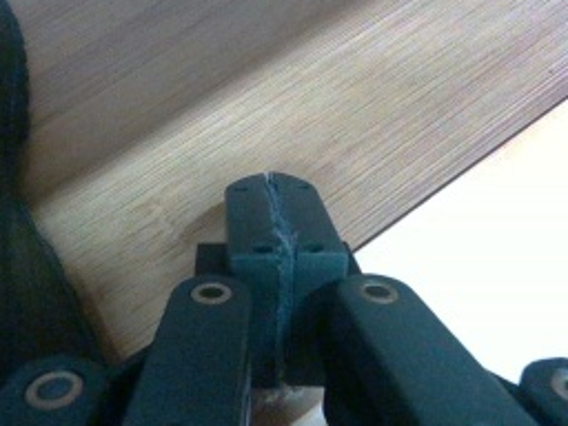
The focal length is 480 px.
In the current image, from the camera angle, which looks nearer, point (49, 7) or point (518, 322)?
point (518, 322)

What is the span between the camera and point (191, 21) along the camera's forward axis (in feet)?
0.480

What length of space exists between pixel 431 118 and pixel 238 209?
2.47 inches

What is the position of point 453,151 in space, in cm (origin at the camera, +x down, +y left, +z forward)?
(-1.5, -4.0, 12.1)

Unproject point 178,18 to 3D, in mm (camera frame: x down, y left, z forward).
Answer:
(-61, 33, 147)

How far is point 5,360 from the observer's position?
0.264ft

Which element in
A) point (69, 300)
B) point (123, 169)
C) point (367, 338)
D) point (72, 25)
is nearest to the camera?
point (367, 338)

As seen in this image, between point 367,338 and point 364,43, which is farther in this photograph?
point 364,43

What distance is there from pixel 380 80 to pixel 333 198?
1.43 inches

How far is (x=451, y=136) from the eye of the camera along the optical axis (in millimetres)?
123

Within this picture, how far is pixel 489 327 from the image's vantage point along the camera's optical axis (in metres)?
0.108

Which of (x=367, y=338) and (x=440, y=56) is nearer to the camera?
(x=367, y=338)

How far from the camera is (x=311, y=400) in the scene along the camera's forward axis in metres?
0.088

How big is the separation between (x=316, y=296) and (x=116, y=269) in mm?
59

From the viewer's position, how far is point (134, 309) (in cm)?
11.0

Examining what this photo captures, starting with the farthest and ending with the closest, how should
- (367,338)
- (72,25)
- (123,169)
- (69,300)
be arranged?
(72,25)
(123,169)
(69,300)
(367,338)

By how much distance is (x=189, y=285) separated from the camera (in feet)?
0.236

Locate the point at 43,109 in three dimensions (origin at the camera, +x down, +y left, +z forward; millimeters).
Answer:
(-32, 74, 139)

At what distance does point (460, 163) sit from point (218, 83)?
67 millimetres

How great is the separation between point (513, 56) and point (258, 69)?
66 mm

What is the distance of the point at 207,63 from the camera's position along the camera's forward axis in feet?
0.457

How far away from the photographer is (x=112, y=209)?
12.2cm
